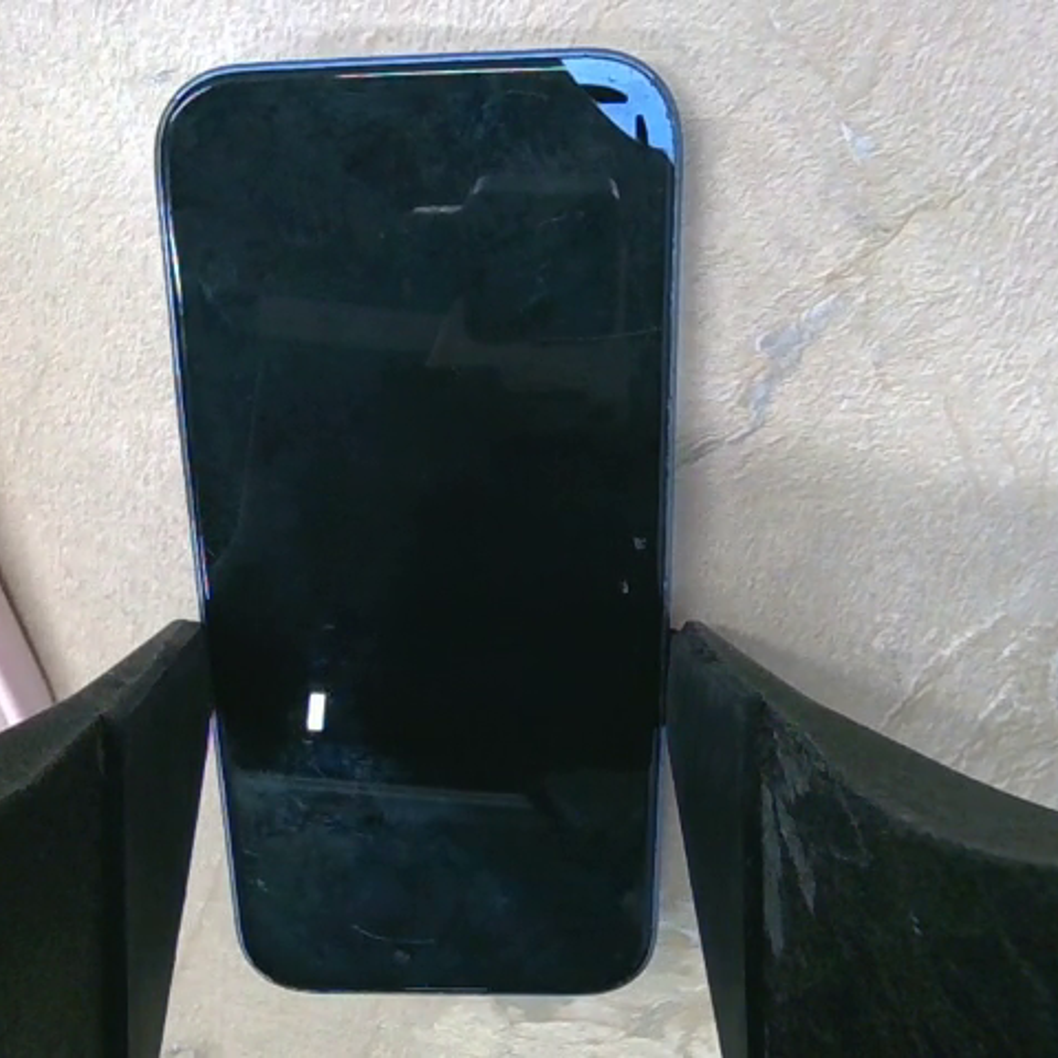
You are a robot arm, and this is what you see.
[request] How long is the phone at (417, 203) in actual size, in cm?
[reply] 14.6 cm
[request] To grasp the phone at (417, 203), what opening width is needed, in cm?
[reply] 7.0 cm
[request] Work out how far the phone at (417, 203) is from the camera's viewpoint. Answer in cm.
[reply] 12.7 cm
